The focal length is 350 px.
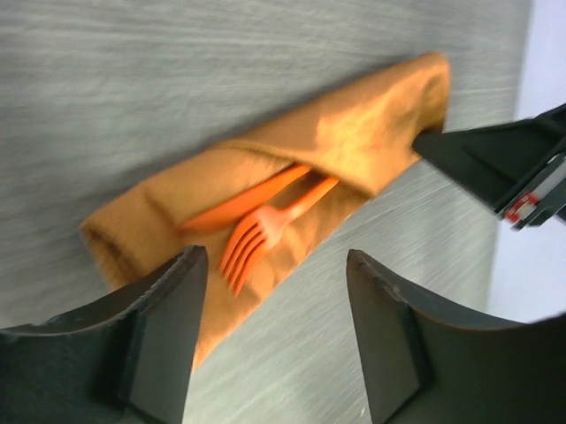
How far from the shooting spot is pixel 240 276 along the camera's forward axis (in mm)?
165

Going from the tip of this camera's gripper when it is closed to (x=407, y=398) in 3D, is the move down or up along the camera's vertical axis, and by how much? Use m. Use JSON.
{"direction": "down", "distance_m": 0.026}

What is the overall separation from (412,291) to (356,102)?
0.448 feet

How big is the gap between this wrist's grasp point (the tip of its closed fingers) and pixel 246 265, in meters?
0.023

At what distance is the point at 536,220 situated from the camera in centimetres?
21.1

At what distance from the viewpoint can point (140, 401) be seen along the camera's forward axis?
0.080 m

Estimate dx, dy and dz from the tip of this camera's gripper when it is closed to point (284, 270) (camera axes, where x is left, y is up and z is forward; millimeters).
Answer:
(-4, -13, 39)

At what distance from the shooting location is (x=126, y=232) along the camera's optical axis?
0.122 meters

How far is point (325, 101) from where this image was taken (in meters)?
0.192

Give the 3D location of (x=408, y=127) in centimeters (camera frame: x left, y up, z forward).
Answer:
(-8.9, 6.2, 24.7)

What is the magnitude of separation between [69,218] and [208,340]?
0.076 m

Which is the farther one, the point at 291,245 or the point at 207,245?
the point at 291,245

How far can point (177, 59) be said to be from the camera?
0.468ft

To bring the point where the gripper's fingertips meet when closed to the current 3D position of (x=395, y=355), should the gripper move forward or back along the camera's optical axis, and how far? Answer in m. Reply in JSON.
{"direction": "back", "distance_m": 0.059}

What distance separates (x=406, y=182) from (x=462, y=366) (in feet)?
0.840

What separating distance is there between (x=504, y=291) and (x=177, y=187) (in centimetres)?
63.8

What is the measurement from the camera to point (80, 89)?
4.77 inches

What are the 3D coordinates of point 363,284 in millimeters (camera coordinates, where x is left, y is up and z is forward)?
(-28, -25, 121)

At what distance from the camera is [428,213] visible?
0.339 m

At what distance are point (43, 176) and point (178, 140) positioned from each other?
5.2 cm

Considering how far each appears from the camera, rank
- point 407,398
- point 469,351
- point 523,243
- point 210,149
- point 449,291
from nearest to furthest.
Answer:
point 469,351, point 407,398, point 210,149, point 449,291, point 523,243

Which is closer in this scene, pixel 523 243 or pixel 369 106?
pixel 369 106

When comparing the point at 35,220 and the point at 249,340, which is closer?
the point at 35,220

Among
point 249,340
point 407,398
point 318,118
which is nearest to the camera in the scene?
point 407,398

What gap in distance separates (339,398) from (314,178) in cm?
20.1

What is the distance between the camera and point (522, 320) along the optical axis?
1.917 feet

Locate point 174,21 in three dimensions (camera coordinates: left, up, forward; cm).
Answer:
(4.4, 7.8, 13.9)
